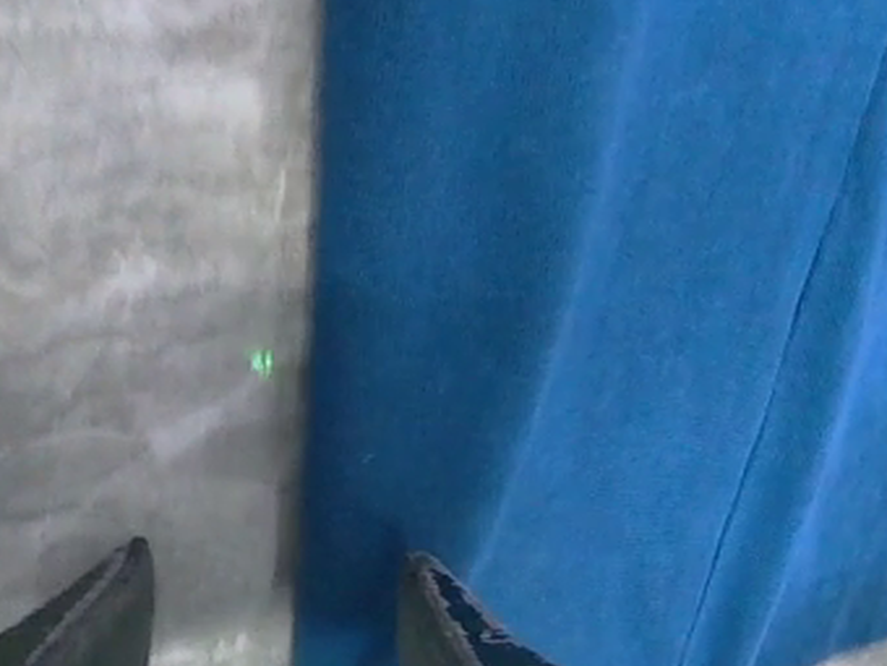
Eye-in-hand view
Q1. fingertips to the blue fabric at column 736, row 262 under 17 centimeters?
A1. Yes.

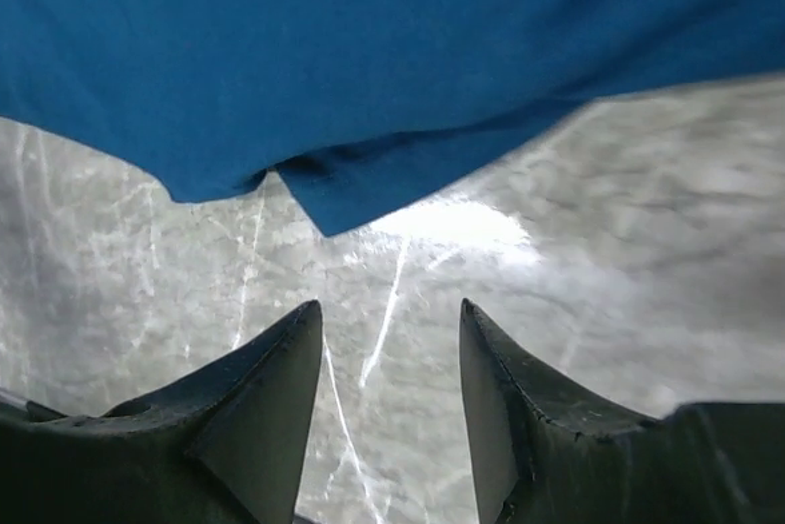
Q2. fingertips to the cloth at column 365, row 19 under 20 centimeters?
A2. Yes.

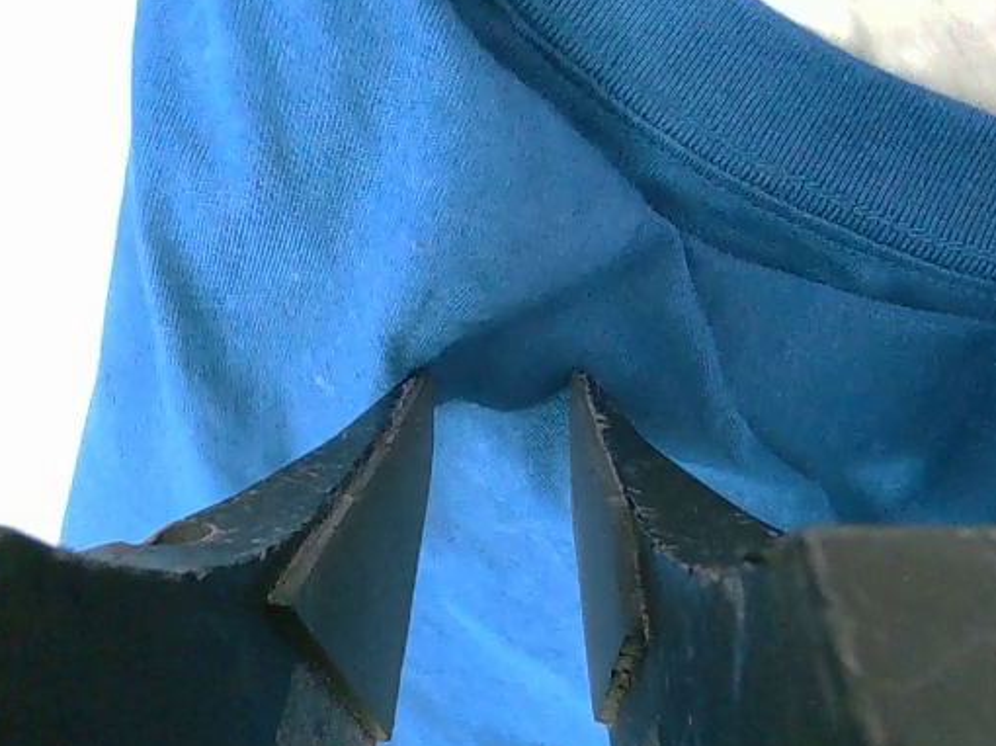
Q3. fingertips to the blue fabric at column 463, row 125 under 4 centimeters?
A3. No.

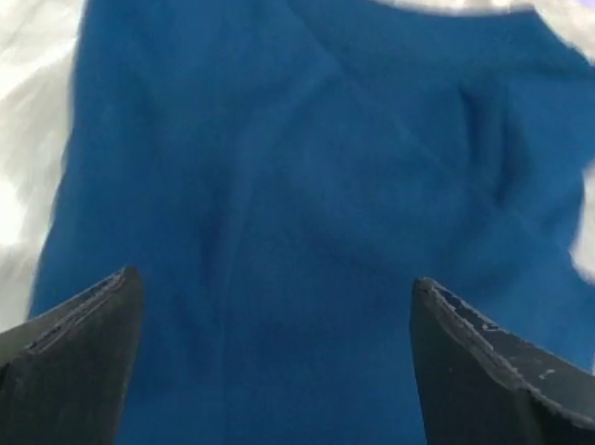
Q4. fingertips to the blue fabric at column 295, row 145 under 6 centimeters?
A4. No.

